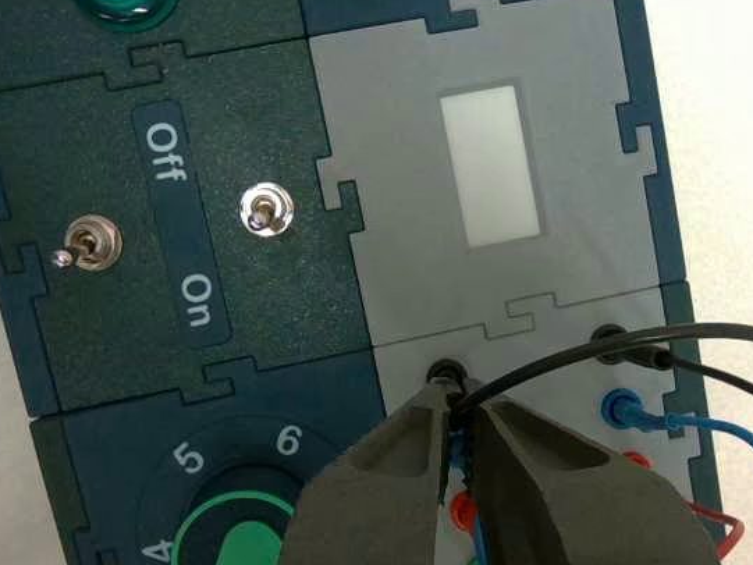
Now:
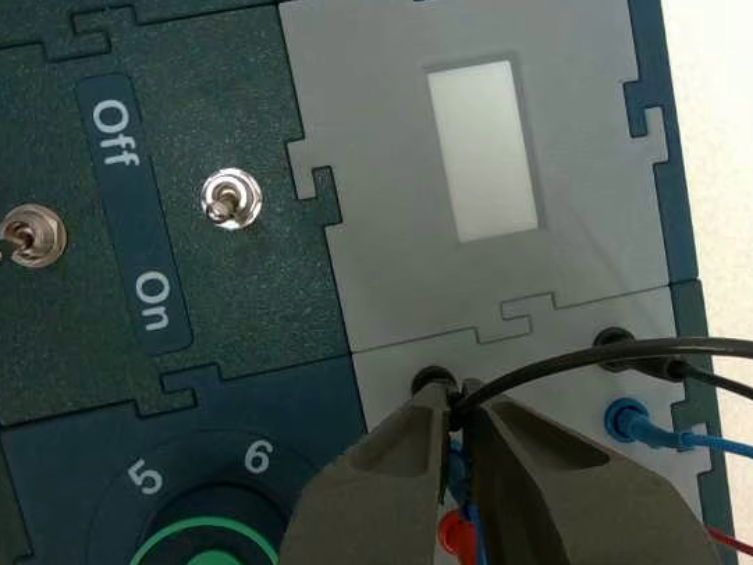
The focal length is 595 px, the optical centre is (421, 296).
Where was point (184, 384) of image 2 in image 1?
[223, 375]
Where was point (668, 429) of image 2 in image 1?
[659, 414]
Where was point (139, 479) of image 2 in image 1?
[183, 460]
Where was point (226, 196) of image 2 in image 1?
[263, 207]
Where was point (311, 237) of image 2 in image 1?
[337, 243]
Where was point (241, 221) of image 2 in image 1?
[276, 229]
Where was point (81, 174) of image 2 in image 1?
[135, 188]
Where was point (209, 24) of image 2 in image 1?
[248, 56]
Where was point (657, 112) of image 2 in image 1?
[647, 129]
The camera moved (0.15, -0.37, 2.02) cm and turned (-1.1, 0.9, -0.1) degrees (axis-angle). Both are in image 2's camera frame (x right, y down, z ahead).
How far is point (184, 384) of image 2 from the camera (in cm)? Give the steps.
In image 1: (223, 375)
Lens distortion: small
Corrected for the turn = (223, 375) rotated by (1.1, -0.9, 0.1) degrees = (213, 363)
Shift in x = 213 - 184 = 29 px
Pixels from centre = 213 - 421 = -208 px
Depth = (focal length * move right - pixels from centre * move ahead) / shift = (595 * 0.15 - (-208) * 2.02) / 29 = (89.25 - (-420.16)) / 29 = 509.41 / 29 = 17.6 cm
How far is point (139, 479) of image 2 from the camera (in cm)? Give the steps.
In image 1: (183, 460)
Lens distortion: small
Corrected for the turn = (183, 460) rotated by (1.1, -0.9, 0.1) degrees = (173, 448)
Shift in x = 173 - 139 = 34 px
Pixels from centre = 173 - 421 = -248 px
Depth = (focal length * move right - pixels from centre * move ahead) / shift = (595 * 0.15 - (-248) * 2.02) / 34 = (89.25 - (-500.96)) / 34 = 590.21 / 34 = 17.4 cm
